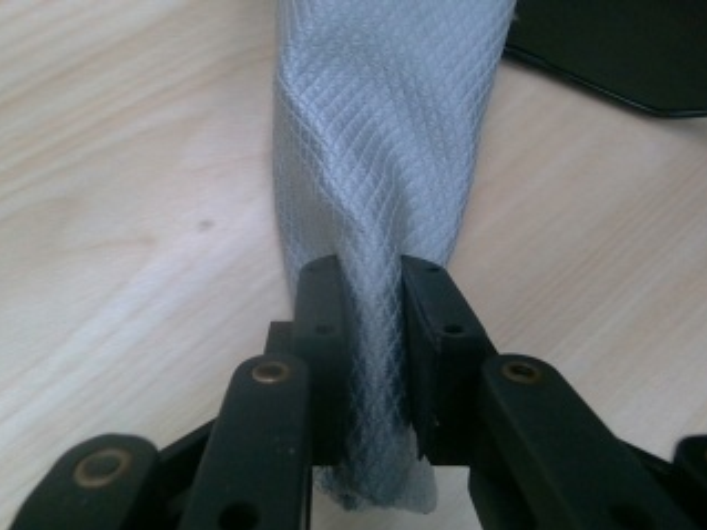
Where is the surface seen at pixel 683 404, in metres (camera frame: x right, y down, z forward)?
(0.096, 0.041, 0.146)

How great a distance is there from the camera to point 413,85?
10.0 centimetres

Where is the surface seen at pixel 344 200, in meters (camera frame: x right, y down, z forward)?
(-0.002, -0.012, 0.092)

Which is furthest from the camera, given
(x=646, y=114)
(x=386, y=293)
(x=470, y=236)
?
(x=646, y=114)

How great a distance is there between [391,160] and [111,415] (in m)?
0.09

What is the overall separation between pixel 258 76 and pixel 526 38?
0.09 m

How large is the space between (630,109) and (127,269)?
0.541 feet

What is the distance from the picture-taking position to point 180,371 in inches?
4.66

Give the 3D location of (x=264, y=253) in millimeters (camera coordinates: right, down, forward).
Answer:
(-24, -3, 129)

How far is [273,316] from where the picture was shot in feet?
0.41

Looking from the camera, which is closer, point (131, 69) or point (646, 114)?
point (131, 69)

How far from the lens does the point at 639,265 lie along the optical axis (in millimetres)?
152

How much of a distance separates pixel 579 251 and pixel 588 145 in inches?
1.42

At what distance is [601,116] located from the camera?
0.529ft

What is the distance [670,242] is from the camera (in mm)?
156

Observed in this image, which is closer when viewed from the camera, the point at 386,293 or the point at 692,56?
the point at 386,293

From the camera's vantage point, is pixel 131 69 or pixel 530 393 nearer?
pixel 530 393

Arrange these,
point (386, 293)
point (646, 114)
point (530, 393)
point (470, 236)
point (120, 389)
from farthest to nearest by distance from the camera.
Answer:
1. point (646, 114)
2. point (470, 236)
3. point (120, 389)
4. point (386, 293)
5. point (530, 393)

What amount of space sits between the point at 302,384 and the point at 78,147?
0.10m

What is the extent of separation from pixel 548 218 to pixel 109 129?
0.424ft

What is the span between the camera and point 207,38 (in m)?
0.14

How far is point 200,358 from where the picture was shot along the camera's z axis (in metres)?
0.12

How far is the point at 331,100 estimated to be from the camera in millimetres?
93
